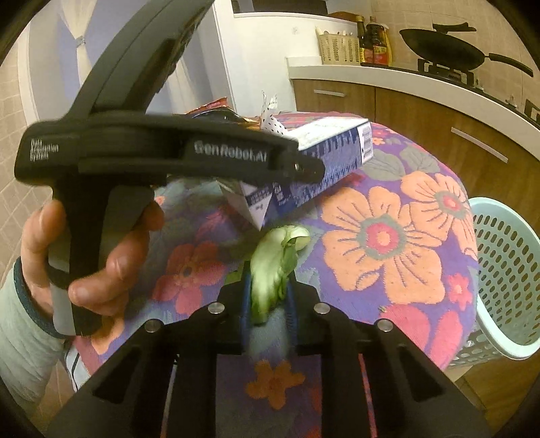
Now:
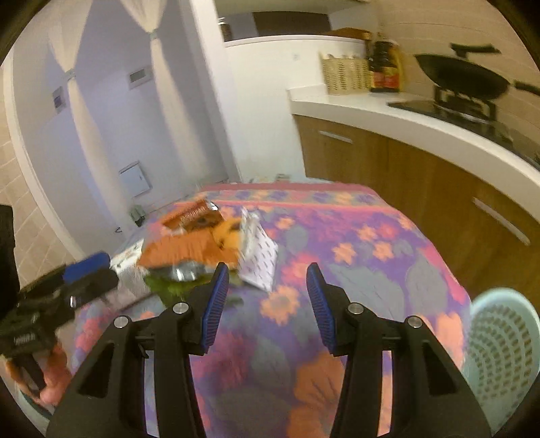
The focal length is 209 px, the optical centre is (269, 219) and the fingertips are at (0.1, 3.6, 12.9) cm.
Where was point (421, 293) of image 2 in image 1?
[415, 162]
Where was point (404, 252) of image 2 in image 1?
[395, 143]
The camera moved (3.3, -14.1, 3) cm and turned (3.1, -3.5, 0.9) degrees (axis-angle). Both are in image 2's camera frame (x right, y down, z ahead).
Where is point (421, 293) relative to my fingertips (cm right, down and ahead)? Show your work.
In image 1: (415, 162)
Lens distortion: too large to triangulate
Depth ≈ 16.6 cm
Right of the camera ≈ 16.1 cm
Down from the camera ≈ 7.8 cm
From the fingertips = (right, down, depth) - fingertips = (16.1, 7.8, 16.6) - (0.1, 3.6, 12.9) = (16.0, 4.2, 3.7) cm
Between the fingers? no
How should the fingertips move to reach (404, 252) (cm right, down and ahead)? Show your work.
In image 1: (395, 143)
Lens distortion: too large to triangulate
Depth ≈ 21.2 cm
Right of the camera ≈ 16.5 cm
Down from the camera ≈ 4.0 cm
From the fingertips = (right, down, depth) - fingertips = (16.5, 4.0, 21.2) - (0.1, 3.6, 12.9) = (16.4, 0.4, 8.3) cm
Between the fingers? no
